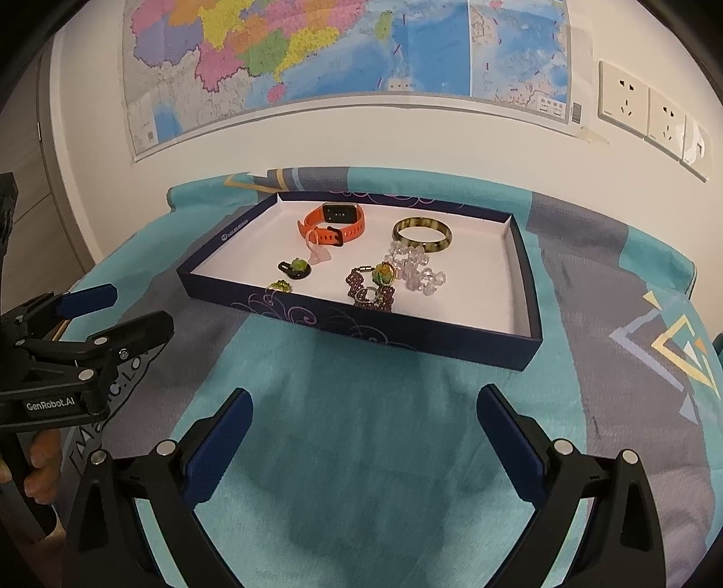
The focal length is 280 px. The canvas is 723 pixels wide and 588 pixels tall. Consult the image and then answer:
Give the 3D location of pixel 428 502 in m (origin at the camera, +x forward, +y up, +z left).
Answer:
(0.109, -0.092, -0.032)

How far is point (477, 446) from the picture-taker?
127 mm

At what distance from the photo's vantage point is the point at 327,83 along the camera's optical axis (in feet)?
0.930

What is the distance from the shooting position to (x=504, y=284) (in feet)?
0.723

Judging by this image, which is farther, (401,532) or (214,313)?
(214,313)

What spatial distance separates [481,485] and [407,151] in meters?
0.372

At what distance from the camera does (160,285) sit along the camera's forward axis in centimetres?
25.3

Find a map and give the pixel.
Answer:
(316, 59)

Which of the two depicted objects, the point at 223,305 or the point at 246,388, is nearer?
the point at 246,388

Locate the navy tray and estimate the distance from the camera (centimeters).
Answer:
(379, 326), 17.0 centimeters

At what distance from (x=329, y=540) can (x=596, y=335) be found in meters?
0.238

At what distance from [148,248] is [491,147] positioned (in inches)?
20.30

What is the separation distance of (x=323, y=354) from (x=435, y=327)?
0.244 feet

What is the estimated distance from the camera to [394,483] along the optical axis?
11.8 centimetres

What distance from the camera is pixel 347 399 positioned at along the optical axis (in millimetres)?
155

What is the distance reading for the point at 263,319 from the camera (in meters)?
0.206

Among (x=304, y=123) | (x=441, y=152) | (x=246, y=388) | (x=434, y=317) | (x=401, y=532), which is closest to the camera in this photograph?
(x=401, y=532)

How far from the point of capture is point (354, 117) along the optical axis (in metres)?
0.312

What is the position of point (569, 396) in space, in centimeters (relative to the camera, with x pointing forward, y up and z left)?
(13.8, -5.5, -13.5)

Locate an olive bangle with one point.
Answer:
[422,234]
